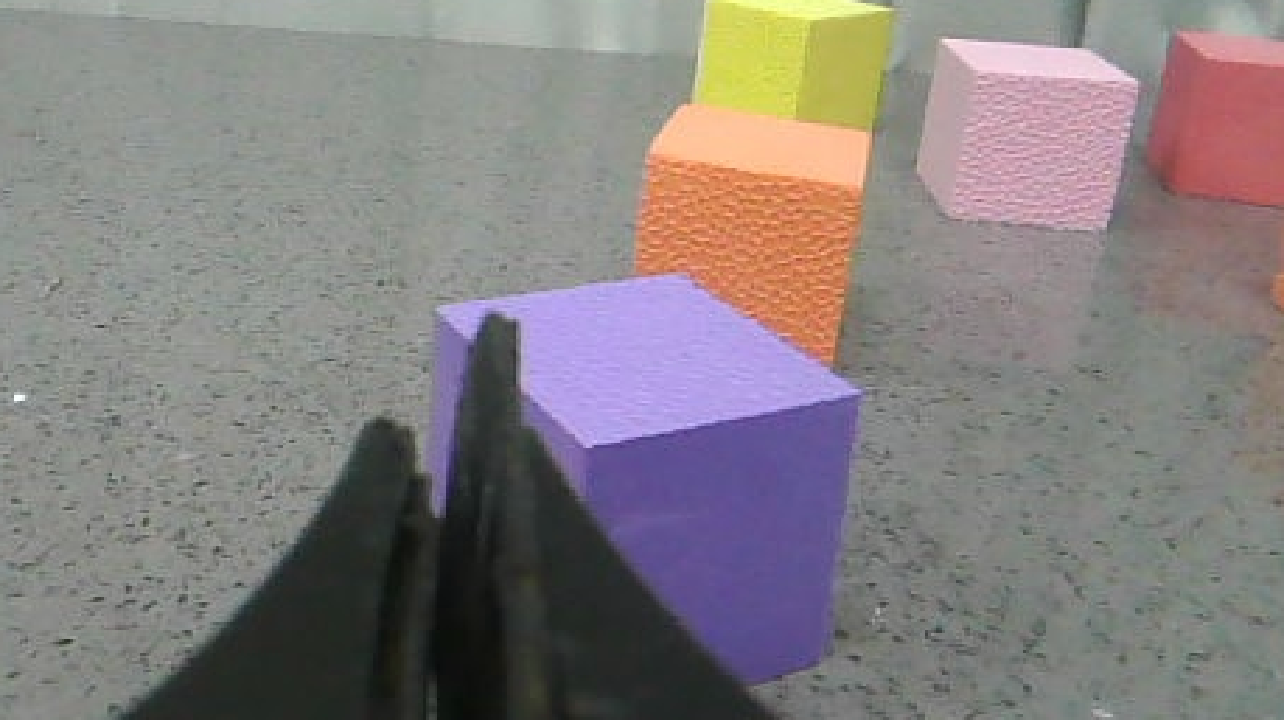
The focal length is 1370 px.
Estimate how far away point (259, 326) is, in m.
0.401
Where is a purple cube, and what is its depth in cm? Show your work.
Position in the image: (702, 438)
Endpoints: (437, 314), (837, 552)
Apparent span = sqrt((837 - 437)^2 + (552 - 314)^2) = 465 px
True span: about 8.8 cm
Depth = focal length * true span / apparent span = 1370 * 8.8 / 465 = 25.9 cm
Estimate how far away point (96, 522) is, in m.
0.300
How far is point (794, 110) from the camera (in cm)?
60.5
